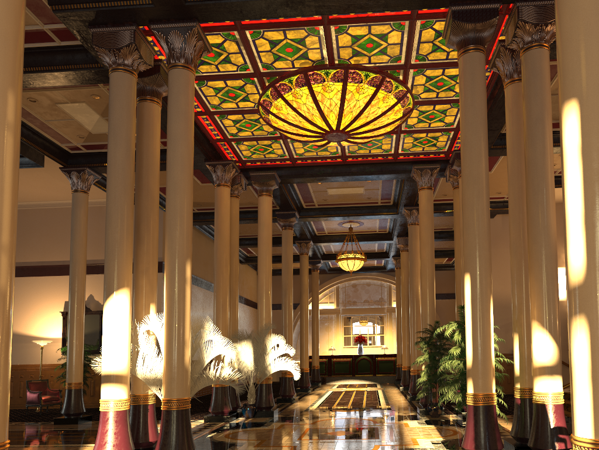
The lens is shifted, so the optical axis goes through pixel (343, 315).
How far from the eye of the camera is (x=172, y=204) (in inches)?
265

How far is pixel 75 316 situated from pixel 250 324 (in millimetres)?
15056

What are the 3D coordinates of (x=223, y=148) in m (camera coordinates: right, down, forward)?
(-2.72, -3.82, 11.64)

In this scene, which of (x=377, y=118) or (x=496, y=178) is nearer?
(x=377, y=118)

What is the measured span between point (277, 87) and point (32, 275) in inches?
435

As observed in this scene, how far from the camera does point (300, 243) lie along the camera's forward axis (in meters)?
19.9

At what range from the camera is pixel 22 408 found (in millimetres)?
15270

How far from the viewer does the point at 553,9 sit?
21.2 feet

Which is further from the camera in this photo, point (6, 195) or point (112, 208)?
point (112, 208)

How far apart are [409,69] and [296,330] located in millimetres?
20966

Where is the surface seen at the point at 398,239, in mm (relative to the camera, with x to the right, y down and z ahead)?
(2214, -2917, 19599)

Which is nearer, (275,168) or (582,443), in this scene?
(582,443)

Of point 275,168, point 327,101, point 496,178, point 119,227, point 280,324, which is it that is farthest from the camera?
point 280,324

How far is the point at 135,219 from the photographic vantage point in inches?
301

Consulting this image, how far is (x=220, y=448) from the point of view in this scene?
8020 mm

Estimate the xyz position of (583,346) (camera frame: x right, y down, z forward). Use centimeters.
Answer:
(144, 18, 301)

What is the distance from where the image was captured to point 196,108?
9717 millimetres

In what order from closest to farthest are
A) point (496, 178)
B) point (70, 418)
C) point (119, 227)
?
point (119, 227) → point (70, 418) → point (496, 178)

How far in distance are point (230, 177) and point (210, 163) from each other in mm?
550

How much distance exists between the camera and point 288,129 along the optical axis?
983cm

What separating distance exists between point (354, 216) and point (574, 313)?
13.9m

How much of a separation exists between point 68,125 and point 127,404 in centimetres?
683

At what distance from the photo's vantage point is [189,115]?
6.90 meters
